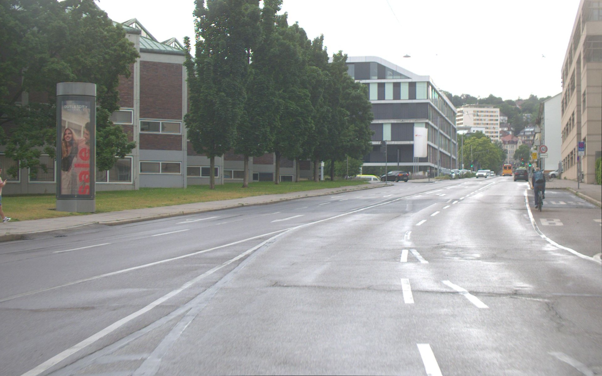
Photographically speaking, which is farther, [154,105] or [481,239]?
[154,105]

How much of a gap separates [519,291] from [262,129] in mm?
65951

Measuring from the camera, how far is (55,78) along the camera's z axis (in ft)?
169

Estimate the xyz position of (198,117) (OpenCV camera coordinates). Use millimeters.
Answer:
(-6688, -4468, 71776)

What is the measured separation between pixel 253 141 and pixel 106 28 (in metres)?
26.3

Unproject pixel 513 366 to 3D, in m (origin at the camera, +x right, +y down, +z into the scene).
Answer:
(1.69, 1.43, 8.47)

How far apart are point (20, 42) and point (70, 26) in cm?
247

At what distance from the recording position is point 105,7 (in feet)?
180

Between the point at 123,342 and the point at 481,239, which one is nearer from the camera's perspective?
the point at 123,342

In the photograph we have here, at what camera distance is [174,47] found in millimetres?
75750

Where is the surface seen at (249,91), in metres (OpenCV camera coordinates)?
(-3.24, -6.03, 70.53)

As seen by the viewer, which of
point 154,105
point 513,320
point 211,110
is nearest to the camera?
point 513,320

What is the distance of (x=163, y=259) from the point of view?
1940 centimetres

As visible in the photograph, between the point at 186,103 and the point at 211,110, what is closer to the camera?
the point at 211,110

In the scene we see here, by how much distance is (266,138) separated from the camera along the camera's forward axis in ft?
261

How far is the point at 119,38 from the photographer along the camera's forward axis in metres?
55.8

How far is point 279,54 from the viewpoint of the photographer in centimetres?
7928

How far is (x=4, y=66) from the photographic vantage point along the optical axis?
165 ft

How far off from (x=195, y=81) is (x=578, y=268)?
201ft

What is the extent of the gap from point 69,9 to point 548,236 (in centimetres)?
3722

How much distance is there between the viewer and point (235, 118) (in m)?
69.4

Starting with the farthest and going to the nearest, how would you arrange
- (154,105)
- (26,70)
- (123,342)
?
(154,105)
(26,70)
(123,342)

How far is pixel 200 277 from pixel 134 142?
4036 cm
